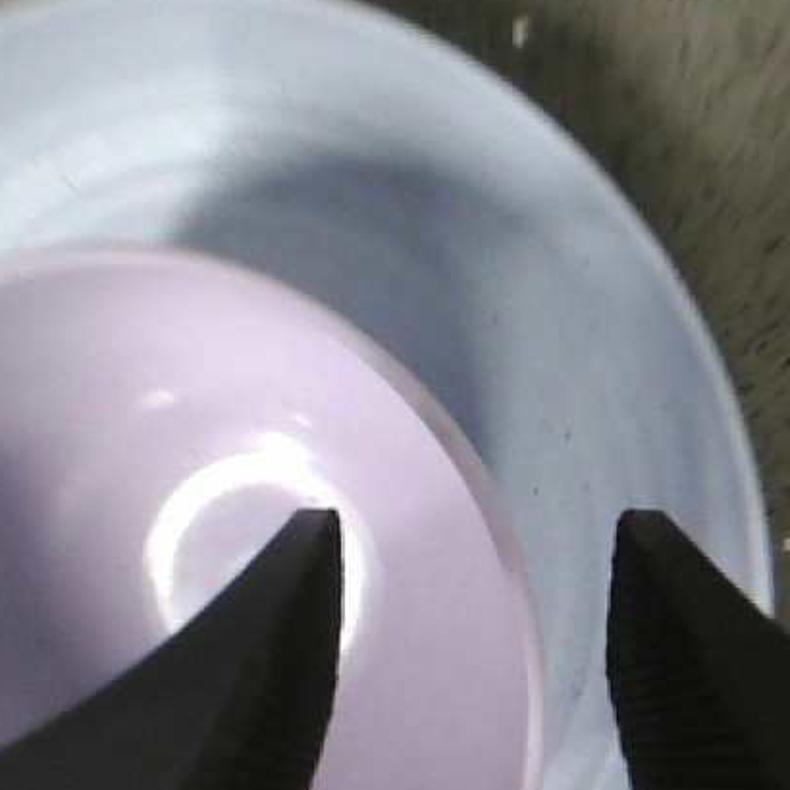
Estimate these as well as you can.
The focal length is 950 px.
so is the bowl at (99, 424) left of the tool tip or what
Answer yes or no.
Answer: yes
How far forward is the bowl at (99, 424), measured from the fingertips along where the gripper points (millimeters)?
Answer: 67 millimeters
